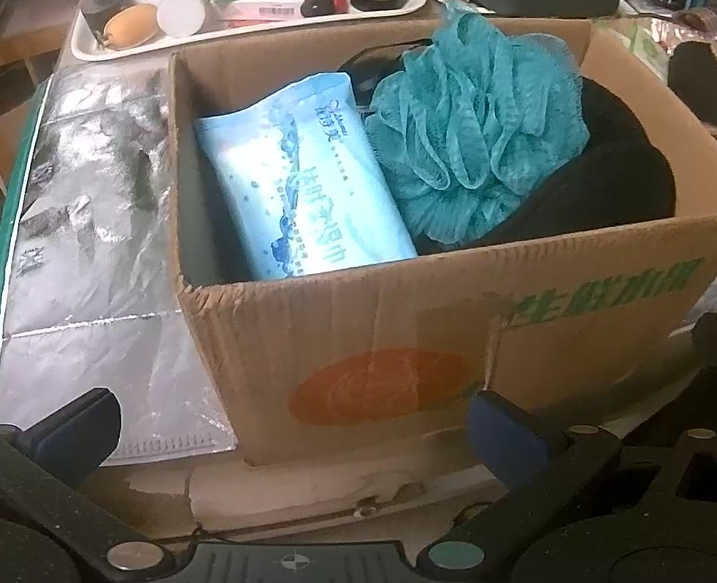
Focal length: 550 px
Between the wipes pack near 300,177 and the surface at 151,97, the nearer to the camera turns out to be the wipes pack near 300,177.
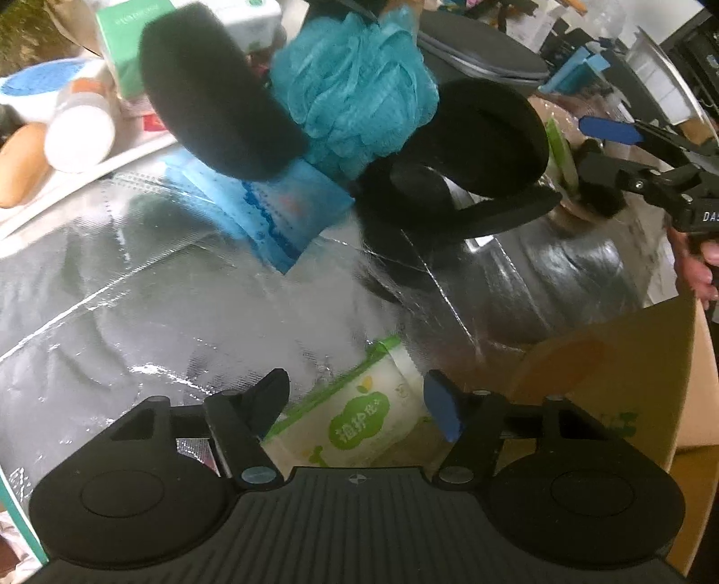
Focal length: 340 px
Between the blue cloth near 279,211 and the green-and-white wipes pack near 355,422, the nearer to the camera turns out to be the green-and-white wipes pack.
